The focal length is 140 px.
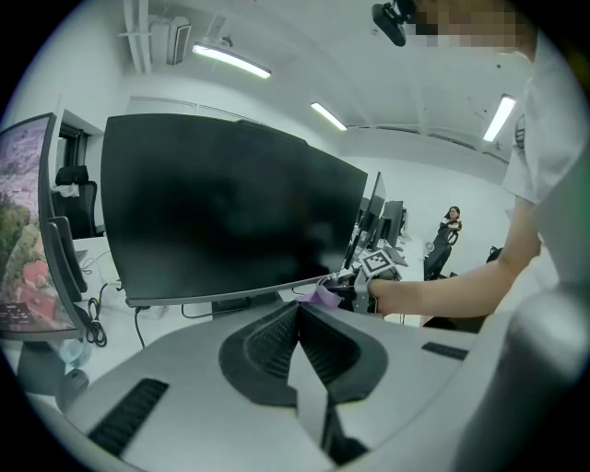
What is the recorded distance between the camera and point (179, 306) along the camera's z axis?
0.304m

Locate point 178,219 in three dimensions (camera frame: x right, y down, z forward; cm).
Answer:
(-17.6, -2.1, 17.0)

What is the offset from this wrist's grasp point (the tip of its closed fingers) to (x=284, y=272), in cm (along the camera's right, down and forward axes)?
(-3.7, 3.4, 20.1)

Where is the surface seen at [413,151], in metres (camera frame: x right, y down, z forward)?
(2.992, -2.134, 2.650)

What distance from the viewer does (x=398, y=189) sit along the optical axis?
119.97 inches

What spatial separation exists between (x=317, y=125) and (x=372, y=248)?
12.072 ft

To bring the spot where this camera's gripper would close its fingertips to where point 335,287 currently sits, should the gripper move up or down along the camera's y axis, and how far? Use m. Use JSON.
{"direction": "down", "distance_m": 0.082}

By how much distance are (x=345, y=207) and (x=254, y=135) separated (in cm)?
25.9

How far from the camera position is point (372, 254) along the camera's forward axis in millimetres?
322

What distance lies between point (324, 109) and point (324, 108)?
3.2cm

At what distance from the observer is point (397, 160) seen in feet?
9.713

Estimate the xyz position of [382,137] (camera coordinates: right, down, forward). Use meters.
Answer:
(2.409, -2.747, 3.129)

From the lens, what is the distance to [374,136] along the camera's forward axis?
3.254 m

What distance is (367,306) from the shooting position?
254 millimetres

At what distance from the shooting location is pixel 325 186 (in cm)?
28.7

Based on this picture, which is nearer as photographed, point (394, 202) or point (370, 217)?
point (370, 217)

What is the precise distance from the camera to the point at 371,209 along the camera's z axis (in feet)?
1.547

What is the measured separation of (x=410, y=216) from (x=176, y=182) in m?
4.111

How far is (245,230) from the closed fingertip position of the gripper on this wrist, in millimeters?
167

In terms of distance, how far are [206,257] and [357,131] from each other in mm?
5041

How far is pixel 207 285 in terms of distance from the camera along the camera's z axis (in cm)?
22.7

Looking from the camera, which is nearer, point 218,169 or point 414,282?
point 218,169

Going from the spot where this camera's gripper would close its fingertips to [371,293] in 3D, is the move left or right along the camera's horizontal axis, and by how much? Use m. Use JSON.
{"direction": "right", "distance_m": 0.153}

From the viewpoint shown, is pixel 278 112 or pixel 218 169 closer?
pixel 218 169

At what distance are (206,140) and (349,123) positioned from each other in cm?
485.8

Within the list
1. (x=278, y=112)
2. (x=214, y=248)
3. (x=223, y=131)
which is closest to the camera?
(x=223, y=131)

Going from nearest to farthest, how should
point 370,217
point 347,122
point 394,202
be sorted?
point 370,217 < point 394,202 < point 347,122
